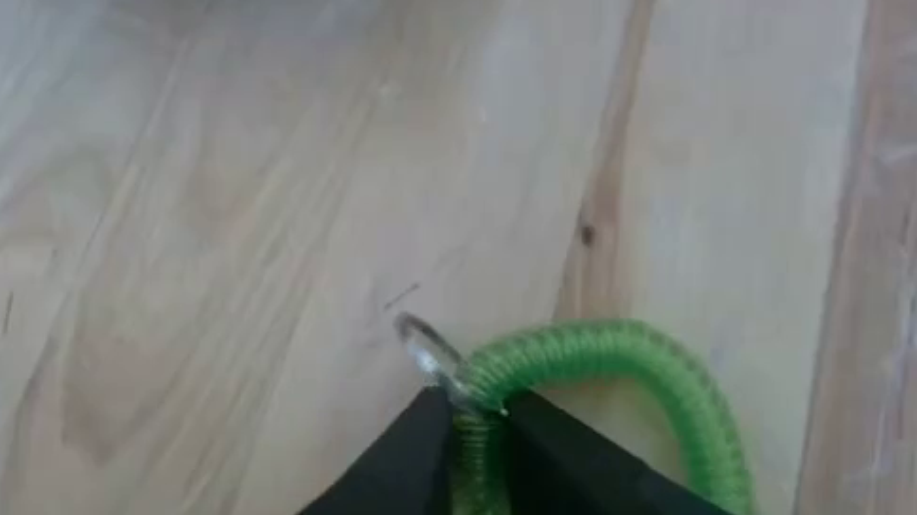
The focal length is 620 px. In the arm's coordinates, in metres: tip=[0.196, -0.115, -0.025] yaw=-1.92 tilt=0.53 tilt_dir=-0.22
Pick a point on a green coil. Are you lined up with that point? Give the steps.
Green coil: at (578, 351)
Going straight down, the gripper lands at: (469, 408)
Error right in the picture ≈ 0.019 m
Error up in the picture ≈ 0.010 m
Picture right, in the arm's axes = (cos(yaw), sin(yaw)) = (cos(-1.92), sin(-1.92)) = (-0.342, -0.940)
Picture up, in the arm's axes = (-sin(yaw), cos(yaw)) = (0.940, -0.342)
Move = error right * picture right + error up * picture up = 0.019 * (-0.342, -0.940) + 0.010 * (0.940, -0.342) = (0.003, -0.021) m
Target = tip + move = (0.196, -0.115) + (0.003, -0.021) = (0.199, -0.136) m
Distance to move = sqrt(0.003^2 + (-0.021)^2) = 0.021 m
Lined up (within 0.02 m)? 0.021 >= 0.02, so no
